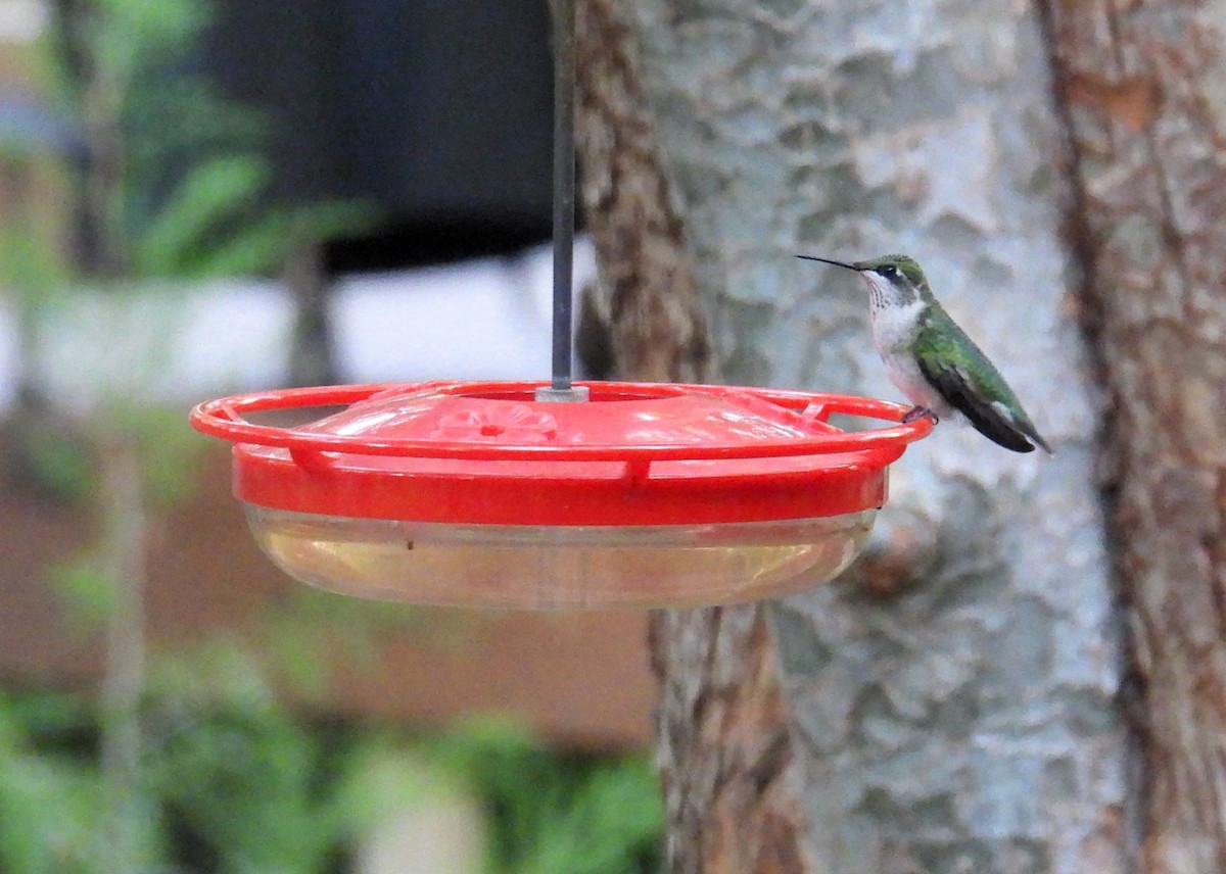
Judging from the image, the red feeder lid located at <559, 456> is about 0.180 metres long.
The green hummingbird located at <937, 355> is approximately 0.028 metres in width.
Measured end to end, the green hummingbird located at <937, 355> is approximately 0.095 metres.
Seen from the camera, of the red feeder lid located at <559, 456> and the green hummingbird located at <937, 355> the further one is the green hummingbird.
